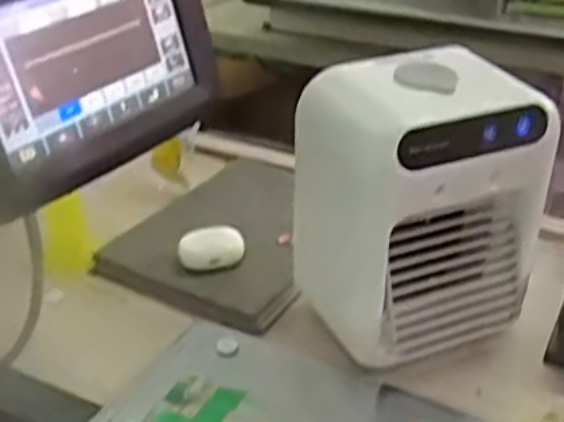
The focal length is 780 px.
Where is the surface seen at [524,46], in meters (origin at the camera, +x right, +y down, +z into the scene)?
(0.399, -0.272, 1.278)

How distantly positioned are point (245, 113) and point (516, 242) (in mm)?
1294

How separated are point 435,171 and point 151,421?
25.7 centimetres

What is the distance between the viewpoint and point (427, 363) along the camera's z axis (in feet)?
1.86

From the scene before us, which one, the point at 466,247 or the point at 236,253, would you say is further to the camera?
the point at 236,253

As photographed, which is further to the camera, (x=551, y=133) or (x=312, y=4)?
(x=312, y=4)

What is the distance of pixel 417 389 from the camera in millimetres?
563

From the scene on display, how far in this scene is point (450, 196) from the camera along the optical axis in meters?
0.53

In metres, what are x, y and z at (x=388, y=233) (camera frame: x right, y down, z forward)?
(0.072, 0.015, 0.525)

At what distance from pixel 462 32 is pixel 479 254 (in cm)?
74.6

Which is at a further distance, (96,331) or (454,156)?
(96,331)

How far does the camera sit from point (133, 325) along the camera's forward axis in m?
0.65

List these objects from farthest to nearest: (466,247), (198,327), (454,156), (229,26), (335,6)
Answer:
1. (229,26)
2. (335,6)
3. (198,327)
4. (466,247)
5. (454,156)

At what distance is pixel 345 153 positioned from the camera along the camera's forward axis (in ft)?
1.70

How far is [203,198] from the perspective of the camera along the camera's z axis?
80.2 cm

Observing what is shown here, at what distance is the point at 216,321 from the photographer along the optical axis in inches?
25.01

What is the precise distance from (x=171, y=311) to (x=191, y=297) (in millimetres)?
21

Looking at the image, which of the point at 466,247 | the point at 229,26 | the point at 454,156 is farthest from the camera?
the point at 229,26

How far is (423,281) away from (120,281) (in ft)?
0.90

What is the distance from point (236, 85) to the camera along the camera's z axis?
5.718 ft

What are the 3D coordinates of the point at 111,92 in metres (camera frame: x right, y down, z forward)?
(-0.108, -0.075, 0.493)

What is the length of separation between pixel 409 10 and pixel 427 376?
2.701ft

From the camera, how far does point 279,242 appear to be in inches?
27.92
